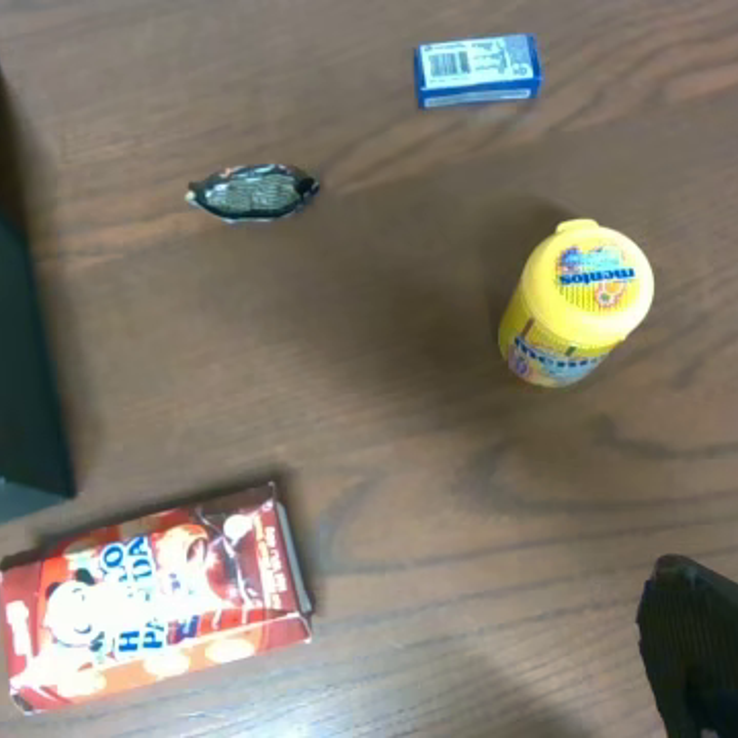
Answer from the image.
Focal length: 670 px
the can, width about 5.5 centimetres
